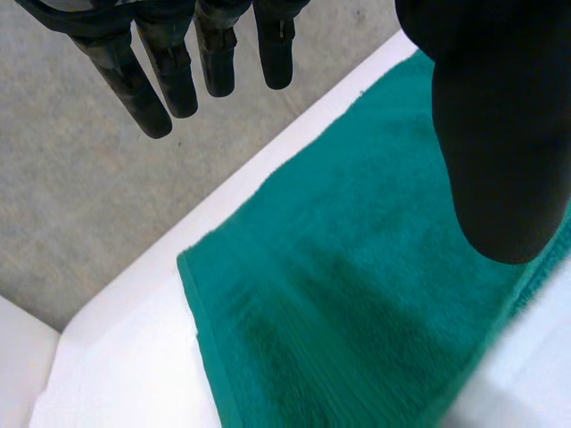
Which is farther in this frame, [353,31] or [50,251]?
[353,31]

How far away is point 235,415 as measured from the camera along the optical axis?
22.8 cm

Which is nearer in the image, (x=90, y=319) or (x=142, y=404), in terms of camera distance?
(x=142, y=404)

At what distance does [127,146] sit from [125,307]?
25.3 cm

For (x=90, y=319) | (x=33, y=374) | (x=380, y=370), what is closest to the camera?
(x=380, y=370)

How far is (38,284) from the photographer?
55.3 cm

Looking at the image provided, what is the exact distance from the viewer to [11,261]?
20.84 inches

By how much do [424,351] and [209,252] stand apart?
296 millimetres

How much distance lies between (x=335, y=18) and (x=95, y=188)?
1.720 feet

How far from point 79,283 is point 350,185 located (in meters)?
0.49

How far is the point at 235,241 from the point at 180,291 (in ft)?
0.28

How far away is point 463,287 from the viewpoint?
7.80 inches

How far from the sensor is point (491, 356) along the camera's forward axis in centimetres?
16.5

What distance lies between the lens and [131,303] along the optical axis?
47.0cm

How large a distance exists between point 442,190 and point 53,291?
598mm

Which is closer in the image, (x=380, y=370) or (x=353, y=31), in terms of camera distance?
(x=380, y=370)

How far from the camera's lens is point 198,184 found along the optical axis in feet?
2.04

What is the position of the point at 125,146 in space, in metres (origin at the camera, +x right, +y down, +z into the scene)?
(-0.258, -0.113, 0.558)

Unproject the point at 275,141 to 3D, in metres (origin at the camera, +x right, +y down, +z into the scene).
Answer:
(-0.020, -0.139, 0.642)

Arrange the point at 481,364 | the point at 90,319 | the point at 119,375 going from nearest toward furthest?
the point at 481,364
the point at 119,375
the point at 90,319

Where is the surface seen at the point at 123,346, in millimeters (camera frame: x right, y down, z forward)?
(-184, 146, 393)

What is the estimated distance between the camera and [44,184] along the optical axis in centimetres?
52.3

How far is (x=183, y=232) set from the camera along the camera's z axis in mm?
563
